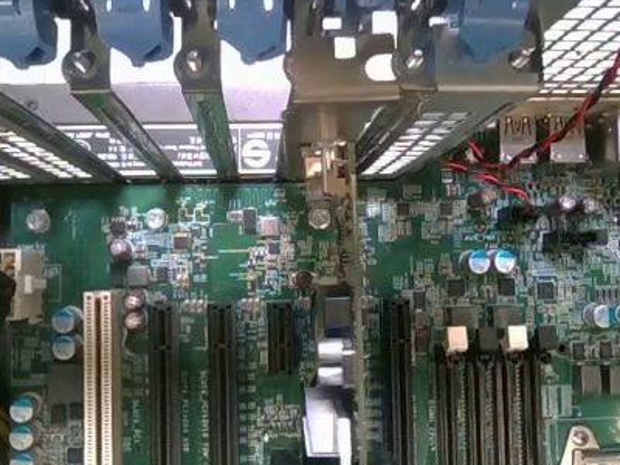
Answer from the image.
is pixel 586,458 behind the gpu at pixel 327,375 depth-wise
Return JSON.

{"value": true}

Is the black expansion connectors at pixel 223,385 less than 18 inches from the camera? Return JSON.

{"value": true}

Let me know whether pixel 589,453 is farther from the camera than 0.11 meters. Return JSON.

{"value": true}

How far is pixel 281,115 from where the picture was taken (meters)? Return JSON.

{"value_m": 0.136}

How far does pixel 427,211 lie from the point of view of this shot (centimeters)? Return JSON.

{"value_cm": 22.7}

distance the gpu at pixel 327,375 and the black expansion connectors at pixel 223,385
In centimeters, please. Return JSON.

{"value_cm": 8.8}

